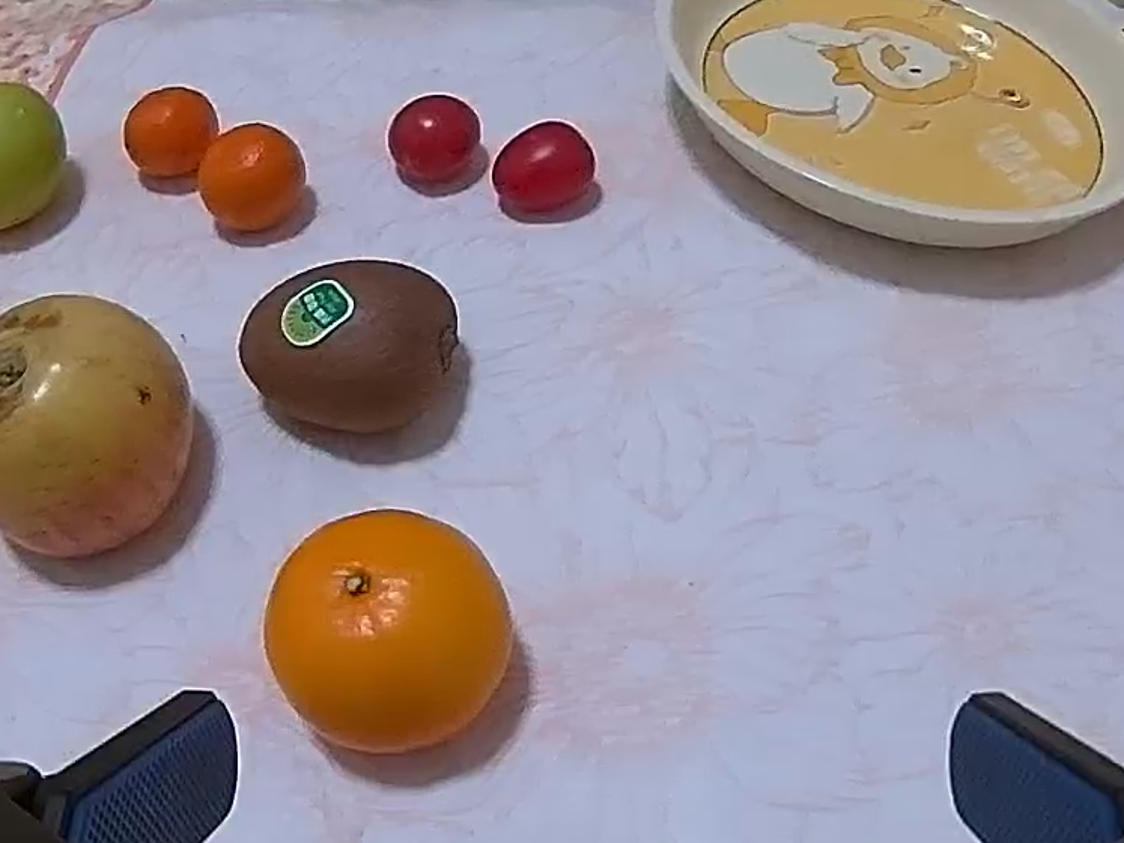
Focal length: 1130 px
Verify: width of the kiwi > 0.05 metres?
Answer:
Yes.
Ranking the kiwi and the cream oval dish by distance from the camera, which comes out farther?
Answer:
The cream oval dish is further away.
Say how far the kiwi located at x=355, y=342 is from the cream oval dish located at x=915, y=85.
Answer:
Around 0.257 metres.
